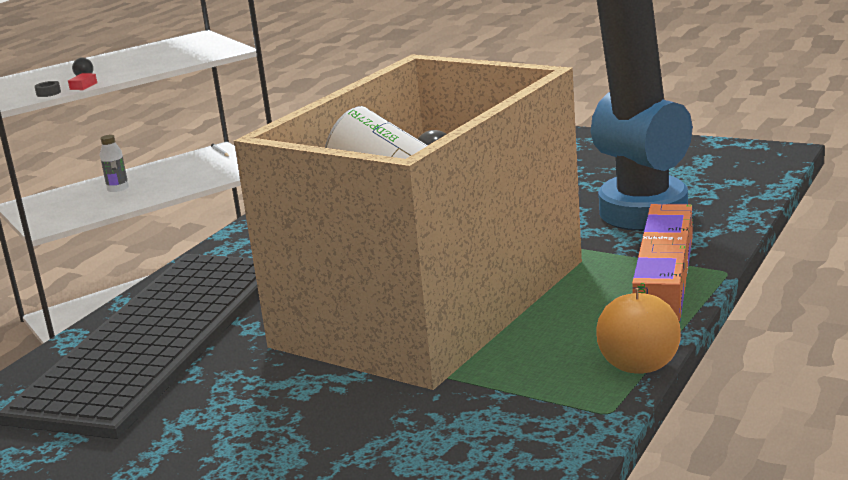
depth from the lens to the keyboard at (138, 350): 123 cm
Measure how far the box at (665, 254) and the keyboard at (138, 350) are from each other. 54 cm
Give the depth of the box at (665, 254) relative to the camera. 125 cm
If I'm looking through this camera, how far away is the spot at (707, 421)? 217 cm
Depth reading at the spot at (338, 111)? 126 cm
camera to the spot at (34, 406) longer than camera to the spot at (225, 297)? no
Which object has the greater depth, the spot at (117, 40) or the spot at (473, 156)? the spot at (117, 40)
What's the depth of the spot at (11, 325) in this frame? 279 cm
